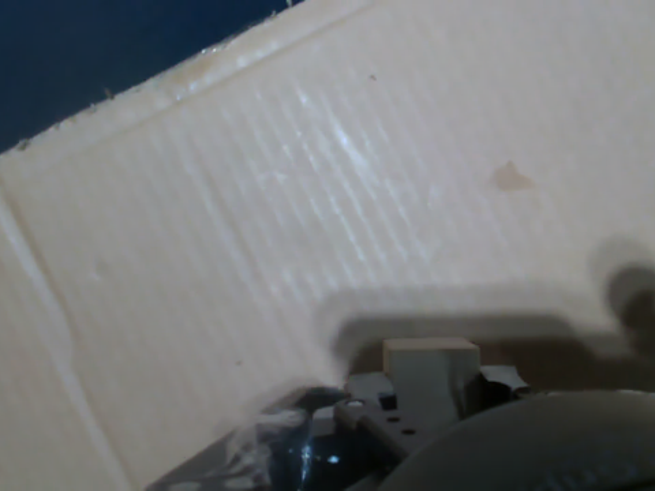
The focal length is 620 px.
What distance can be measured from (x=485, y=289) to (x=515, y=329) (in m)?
0.020

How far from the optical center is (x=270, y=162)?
256 mm

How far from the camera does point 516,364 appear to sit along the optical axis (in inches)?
9.98

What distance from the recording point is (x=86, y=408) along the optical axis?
257 mm

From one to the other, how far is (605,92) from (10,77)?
0.245 m

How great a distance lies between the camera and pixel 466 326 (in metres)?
0.254

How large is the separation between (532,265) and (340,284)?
79 millimetres

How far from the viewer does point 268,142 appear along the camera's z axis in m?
0.256

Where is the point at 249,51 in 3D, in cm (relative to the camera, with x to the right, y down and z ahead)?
(-3.2, -8.0, 25.7)

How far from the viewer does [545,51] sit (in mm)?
254

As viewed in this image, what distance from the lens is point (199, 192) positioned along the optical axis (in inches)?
10.10

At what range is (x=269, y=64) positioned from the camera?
0.256 m

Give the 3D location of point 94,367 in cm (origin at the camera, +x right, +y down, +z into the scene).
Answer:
(-9.7, 5.1, 25.7)

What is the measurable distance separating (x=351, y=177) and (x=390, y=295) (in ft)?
0.168

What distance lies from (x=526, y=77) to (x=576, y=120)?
2.7 cm

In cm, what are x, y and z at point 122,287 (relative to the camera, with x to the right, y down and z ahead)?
(-8.5, 1.7, 25.7)

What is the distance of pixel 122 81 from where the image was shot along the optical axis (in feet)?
0.845

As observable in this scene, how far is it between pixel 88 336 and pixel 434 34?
19.0cm
